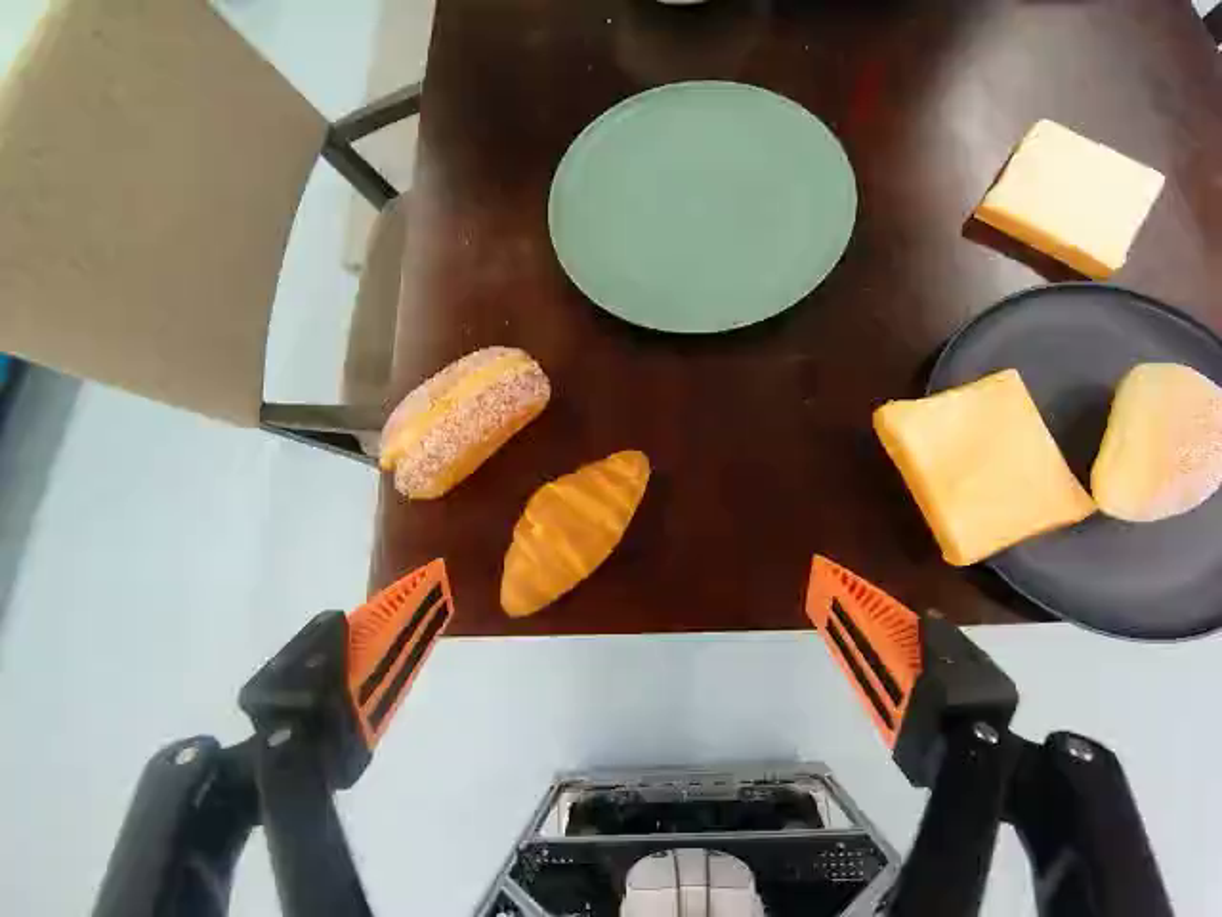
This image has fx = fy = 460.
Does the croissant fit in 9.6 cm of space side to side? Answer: Yep.
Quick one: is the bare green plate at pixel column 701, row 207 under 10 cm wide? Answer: Nope.
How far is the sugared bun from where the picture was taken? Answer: It's 31.0 cm away.
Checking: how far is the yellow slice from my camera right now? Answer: About 29.1 cm.
